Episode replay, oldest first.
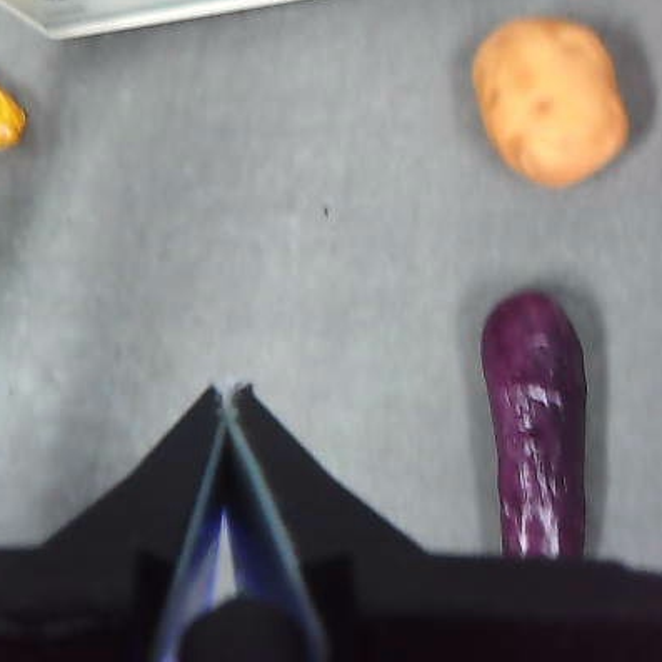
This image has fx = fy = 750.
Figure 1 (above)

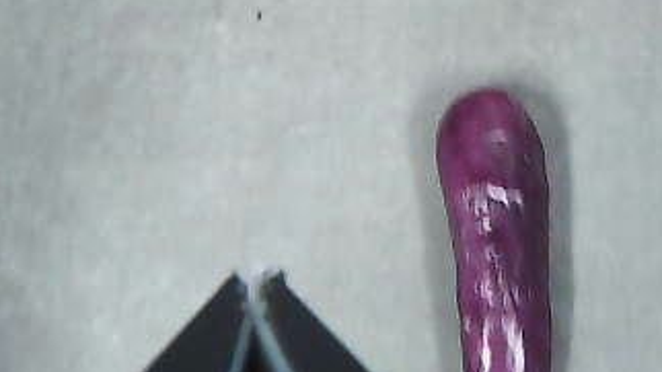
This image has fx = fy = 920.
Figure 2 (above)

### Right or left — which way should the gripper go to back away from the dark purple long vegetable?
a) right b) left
b

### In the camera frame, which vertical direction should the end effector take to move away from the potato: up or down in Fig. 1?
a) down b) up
a

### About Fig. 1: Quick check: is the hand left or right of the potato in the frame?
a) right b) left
b

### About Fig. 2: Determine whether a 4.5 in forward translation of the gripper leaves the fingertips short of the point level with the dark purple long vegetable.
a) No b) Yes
b

